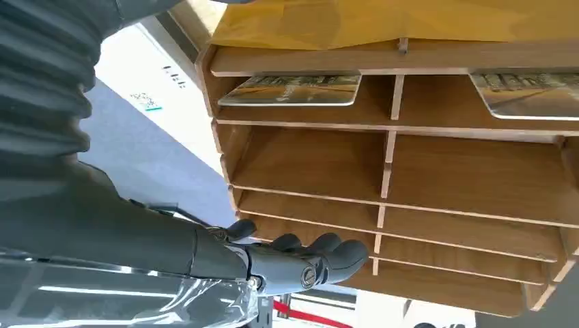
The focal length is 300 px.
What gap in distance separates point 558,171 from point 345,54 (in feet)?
0.481

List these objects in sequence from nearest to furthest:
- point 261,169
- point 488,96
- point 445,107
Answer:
point 488,96
point 445,107
point 261,169

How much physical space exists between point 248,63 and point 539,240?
0.200 m

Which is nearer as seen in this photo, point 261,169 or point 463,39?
point 463,39

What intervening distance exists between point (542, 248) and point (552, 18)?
0.129 m

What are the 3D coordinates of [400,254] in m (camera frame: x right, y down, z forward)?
(0.077, 0.062, 0.205)

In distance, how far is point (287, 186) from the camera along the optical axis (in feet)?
0.637

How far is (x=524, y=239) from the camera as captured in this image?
178mm

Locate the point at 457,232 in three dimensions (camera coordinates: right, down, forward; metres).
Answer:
(0.106, 0.042, 0.185)

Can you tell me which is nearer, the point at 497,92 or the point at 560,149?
the point at 497,92

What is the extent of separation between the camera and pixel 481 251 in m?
0.199

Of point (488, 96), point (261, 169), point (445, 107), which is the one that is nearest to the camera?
point (488, 96)

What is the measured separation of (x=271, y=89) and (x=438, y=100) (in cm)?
8.9

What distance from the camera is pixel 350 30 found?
0.476 feet

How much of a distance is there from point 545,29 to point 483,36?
23 millimetres

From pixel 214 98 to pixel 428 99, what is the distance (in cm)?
11.6

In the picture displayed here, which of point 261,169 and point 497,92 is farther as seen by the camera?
point 261,169

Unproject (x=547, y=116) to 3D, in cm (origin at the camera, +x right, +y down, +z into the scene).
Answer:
(8.1, -1.6, 9.2)

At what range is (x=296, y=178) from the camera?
198 mm

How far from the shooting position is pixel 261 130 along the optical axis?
0.747 ft

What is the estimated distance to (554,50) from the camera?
0.387 feet

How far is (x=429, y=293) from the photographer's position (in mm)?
213

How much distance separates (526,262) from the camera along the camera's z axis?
19.1cm
